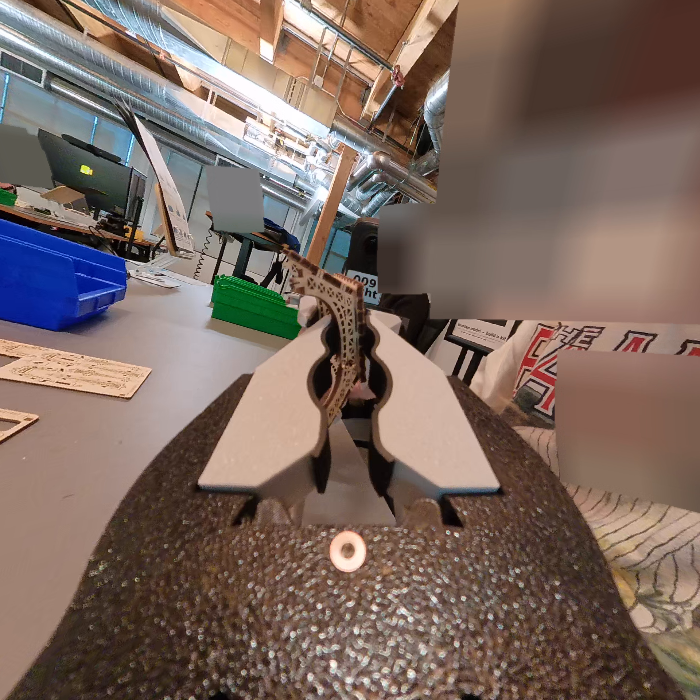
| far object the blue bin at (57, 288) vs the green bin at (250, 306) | the green bin |
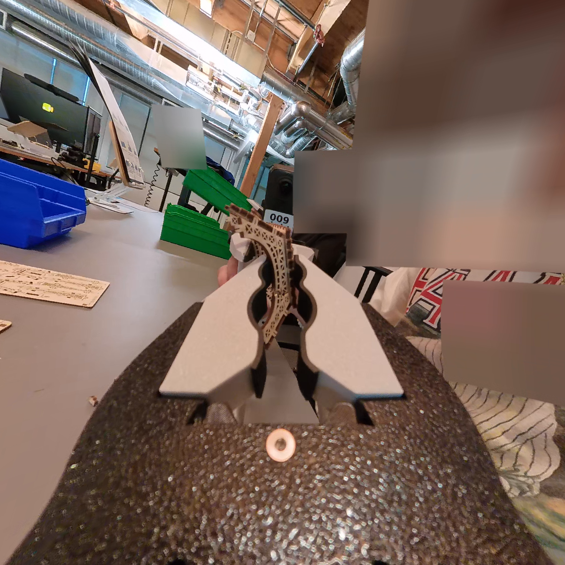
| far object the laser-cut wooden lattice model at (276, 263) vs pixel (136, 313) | pixel (136, 313) |
